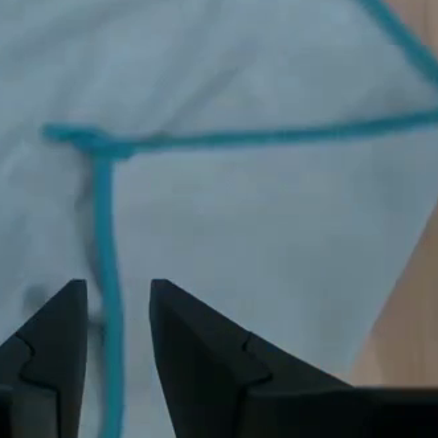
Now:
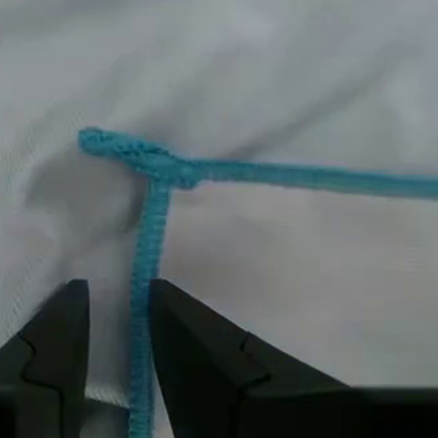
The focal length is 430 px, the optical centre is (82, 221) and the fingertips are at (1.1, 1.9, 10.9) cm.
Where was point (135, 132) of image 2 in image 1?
[79, 123]
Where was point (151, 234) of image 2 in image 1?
[103, 203]
